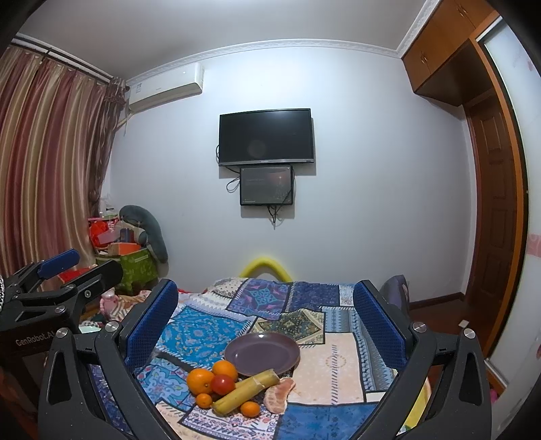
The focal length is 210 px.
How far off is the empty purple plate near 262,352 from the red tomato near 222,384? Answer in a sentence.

Measured point to point, the red tomato near 222,384 and the empty purple plate near 262,352 are 0.19 meters apart.

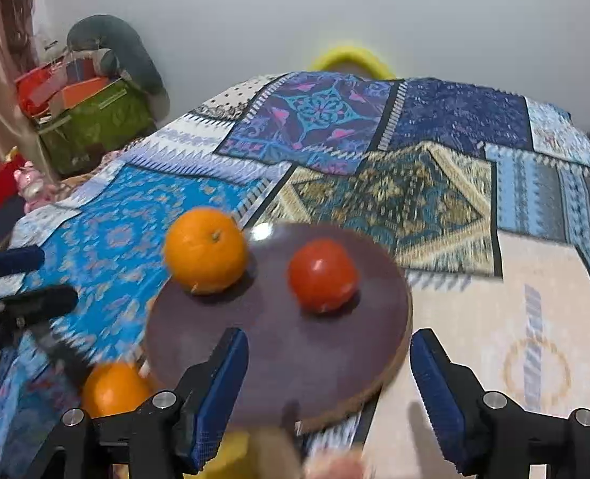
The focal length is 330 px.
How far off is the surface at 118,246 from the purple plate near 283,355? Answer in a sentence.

Measured point to point, the purple plate near 283,355 and the surface at 118,246 are 0.22 meters apart.

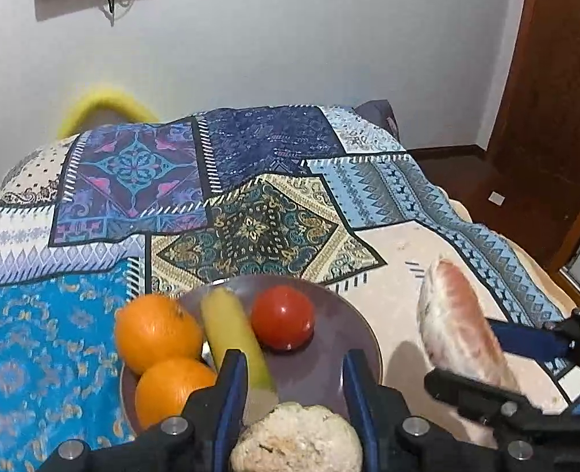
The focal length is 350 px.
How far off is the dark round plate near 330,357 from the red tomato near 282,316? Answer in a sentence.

Measured point to point, the red tomato near 282,316 and the dark round plate near 330,357 are 0.05 meters apart.

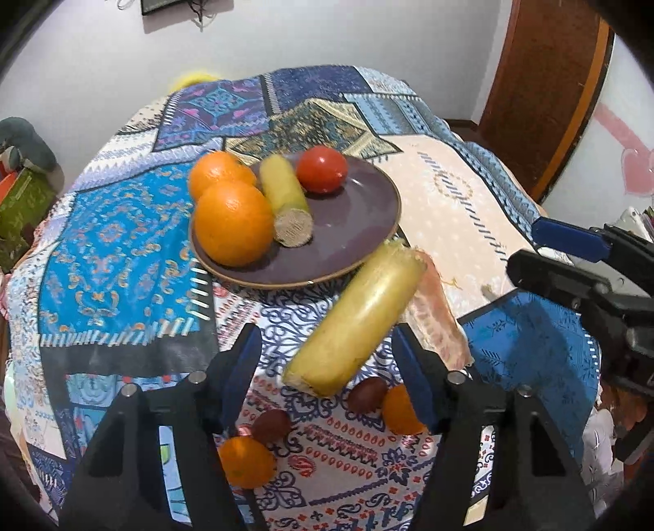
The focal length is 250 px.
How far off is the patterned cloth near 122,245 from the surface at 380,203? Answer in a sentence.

Measured point to point, the surface at 380,203 and the patterned cloth near 122,245 are 0.26 meters apart.

